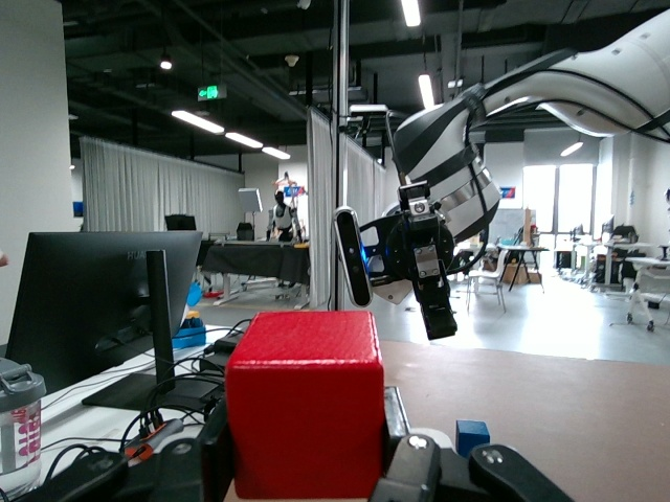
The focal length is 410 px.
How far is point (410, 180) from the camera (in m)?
0.464
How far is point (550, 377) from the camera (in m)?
1.055
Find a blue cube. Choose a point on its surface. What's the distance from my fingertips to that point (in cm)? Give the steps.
Where the fingertips would meet: pixel (312, 408), depth ≈ 16.4 cm
Blue cube: pixel (472, 436), depth ≈ 63.3 cm
Ahead = object depth − fingertip depth = 63.3 − 16.4 = 46.9 cm
Right of the fingertips ≈ 22.1 cm
Down from the fingertips ≈ 22.2 cm
Straight-line distance = √(ahead² + right² + down²) = √(46.9² + 22.1² + 22.2²) = 56.4 cm
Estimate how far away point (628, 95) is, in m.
0.409
